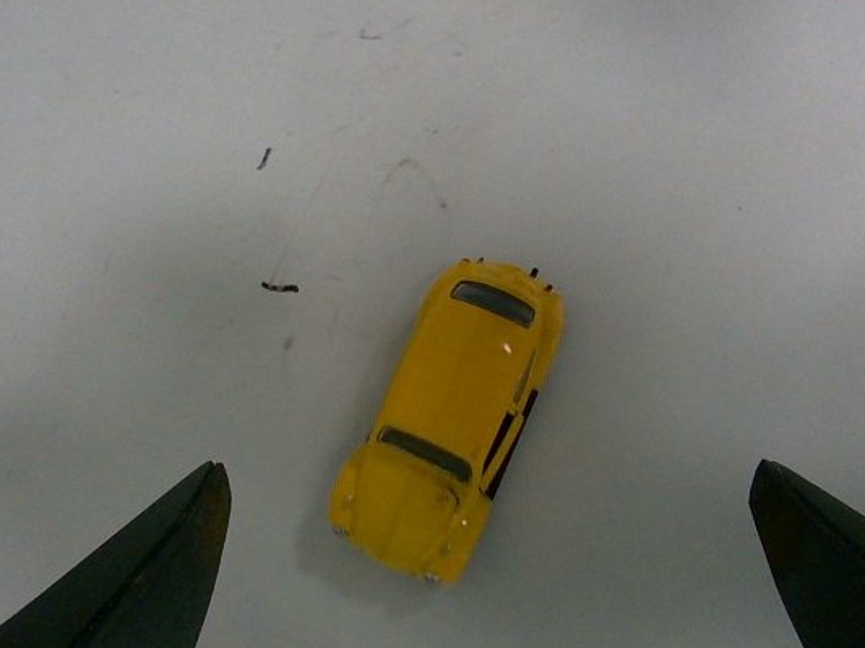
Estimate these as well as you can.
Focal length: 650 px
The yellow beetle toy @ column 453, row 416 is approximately 4.0 centimeters in width.
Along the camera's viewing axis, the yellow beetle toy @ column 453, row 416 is 17.4 centimeters out.
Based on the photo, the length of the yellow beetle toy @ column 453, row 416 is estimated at 9.5 centimeters.
